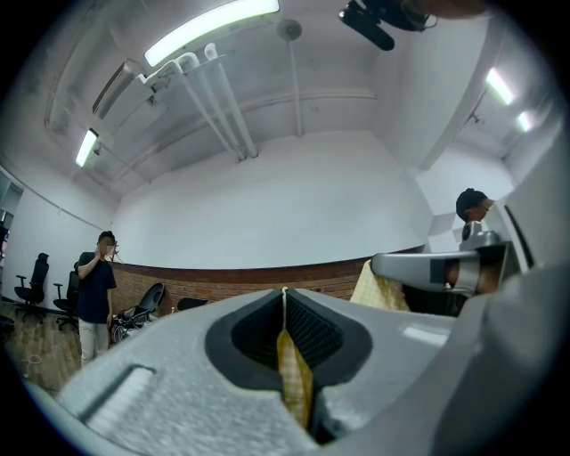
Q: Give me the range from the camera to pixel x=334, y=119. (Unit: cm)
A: 144.4 cm.
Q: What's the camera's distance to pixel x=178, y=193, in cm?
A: 161.7 cm.
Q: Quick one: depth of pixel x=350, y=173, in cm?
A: 131.2 cm.
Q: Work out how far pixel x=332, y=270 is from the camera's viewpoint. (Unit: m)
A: 1.114 m.
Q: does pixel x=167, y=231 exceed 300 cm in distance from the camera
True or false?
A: False.
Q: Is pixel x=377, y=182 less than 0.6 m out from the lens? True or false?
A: False.
